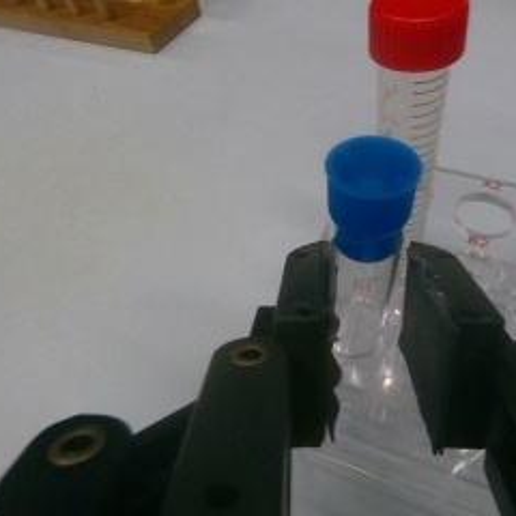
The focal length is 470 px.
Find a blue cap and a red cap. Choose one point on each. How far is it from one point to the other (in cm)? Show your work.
Blue cap: at (375, 166), depth ≈ 7.4 cm
Red cap: at (418, 26), depth ≈ 9.2 cm
Gap in the image plane ≈ 3.3 cm
Depth gap = 9.2 − 7.4 = 1.8 cm
Distance = √(gap in the image plane² + depth gap²) = √(3.3² + 1.8²) = 3.8 cm
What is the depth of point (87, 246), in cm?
22.9
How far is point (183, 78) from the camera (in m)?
0.32
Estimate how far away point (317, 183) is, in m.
0.25
